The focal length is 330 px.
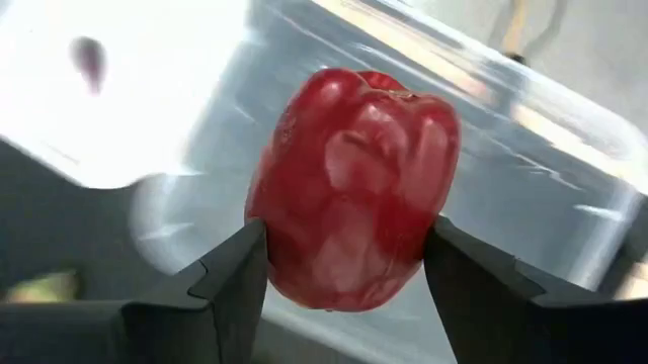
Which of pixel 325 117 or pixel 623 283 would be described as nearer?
pixel 325 117

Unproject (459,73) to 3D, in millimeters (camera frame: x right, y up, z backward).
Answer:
(139, 110, -334)

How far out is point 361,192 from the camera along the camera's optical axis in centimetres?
9.1

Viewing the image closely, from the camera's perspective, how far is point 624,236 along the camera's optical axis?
0.347 metres

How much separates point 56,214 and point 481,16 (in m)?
0.481

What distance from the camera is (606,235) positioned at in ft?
1.137

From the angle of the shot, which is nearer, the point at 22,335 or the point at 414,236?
the point at 22,335

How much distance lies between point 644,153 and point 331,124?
1.372ft

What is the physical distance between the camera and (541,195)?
343 mm

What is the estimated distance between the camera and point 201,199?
0.340 m

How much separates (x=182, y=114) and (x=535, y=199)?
35.5 centimetres

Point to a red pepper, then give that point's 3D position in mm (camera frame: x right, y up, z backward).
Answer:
[353,187], at (9, -2, -90)

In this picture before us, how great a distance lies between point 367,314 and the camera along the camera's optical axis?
1.162 ft

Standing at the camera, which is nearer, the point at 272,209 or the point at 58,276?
the point at 272,209

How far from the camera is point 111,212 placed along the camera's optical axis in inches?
13.28

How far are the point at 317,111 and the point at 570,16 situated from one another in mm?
382

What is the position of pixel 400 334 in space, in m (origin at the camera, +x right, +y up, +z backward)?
(0.085, -0.166, -0.357)

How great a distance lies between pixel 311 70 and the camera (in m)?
0.334
